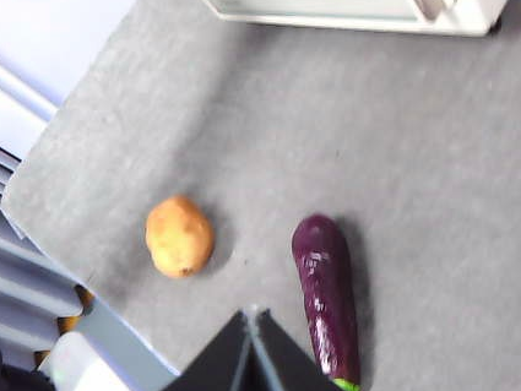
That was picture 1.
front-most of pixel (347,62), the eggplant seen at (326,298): The eggplant seen at (326,298).
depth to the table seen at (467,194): 0.432 m.
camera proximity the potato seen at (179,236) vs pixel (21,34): The potato seen at (179,236).
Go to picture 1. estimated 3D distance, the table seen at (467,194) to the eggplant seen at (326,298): 0.136 m.
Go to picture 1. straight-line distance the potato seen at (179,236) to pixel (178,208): 0.033 m.
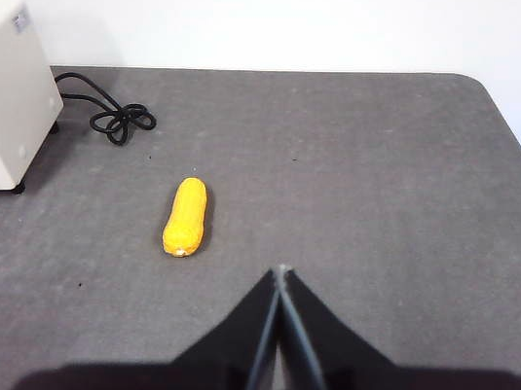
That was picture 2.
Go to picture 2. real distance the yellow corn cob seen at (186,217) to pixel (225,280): 0.091 m.
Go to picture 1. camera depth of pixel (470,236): 0.415 m.
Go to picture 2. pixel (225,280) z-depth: 0.518 m.
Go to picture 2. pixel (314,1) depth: 0.784 m.
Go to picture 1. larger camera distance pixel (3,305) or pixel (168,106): Pixel (3,305).
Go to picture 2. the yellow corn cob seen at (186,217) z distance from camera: 0.540 m.
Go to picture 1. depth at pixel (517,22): 0.480 m.
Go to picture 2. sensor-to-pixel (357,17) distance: 0.801 m.
